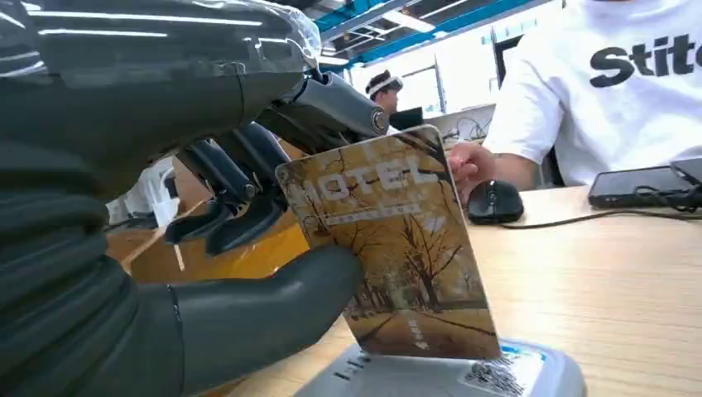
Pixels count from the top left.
I want to know how far the point at (599,117) is from the camera. Report lengths in centimeters. No need to be exact. approx. 65 centimeters
how far away is the point at (549,93) from the camera in this shot
Report lengths in centimeters. No need to be exact. approx. 69 centimeters
Distance from the point at (549,93) to the point at (599,117) in centimeters? No need to be exact. approx. 10 centimeters
